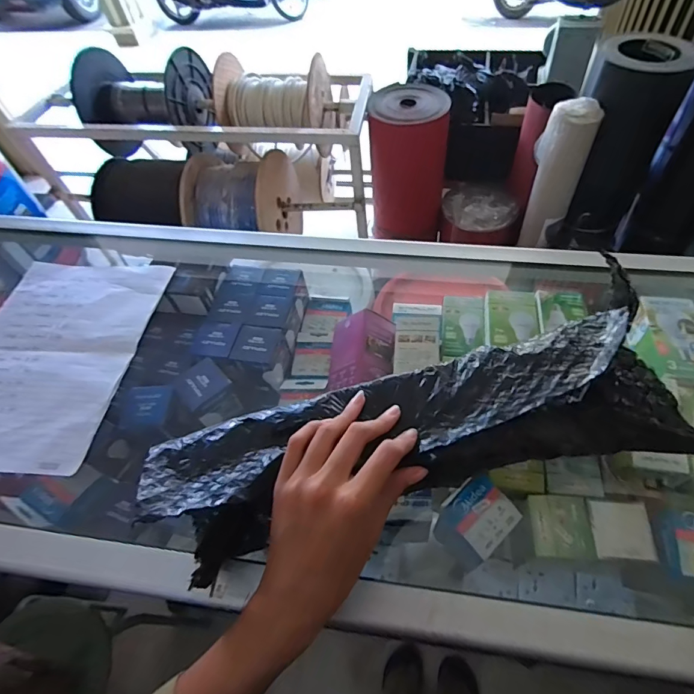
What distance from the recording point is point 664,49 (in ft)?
3.144

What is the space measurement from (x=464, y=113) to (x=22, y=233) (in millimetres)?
1281

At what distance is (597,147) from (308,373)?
43.43 inches

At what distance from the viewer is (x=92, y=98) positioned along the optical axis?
1267mm

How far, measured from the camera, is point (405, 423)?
303mm

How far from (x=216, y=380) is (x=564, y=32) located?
5.248 feet

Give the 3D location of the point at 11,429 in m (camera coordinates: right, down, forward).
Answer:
(-0.309, 0.075, 0.418)

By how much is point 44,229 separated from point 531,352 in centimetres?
66.1

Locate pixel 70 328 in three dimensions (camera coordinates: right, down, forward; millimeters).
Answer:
(-299, -22, 480)

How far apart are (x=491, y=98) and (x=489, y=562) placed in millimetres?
1497

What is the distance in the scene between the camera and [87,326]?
1.569ft

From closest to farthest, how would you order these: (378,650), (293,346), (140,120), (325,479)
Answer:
(325,479) < (293,346) < (378,650) < (140,120)

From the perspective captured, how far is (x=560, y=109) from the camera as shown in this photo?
96.9 cm

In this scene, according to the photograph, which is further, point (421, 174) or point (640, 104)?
point (421, 174)

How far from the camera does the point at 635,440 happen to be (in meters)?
0.289

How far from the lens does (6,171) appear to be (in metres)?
0.975

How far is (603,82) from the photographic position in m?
0.978

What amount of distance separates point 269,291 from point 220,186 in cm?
82.0

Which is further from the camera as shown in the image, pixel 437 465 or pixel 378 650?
pixel 378 650

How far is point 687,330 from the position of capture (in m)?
0.461

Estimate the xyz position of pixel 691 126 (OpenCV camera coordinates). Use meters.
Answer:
(0.907, -0.579, 0.979)

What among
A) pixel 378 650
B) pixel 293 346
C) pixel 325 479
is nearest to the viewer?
pixel 325 479

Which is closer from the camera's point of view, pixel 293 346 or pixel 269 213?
pixel 293 346
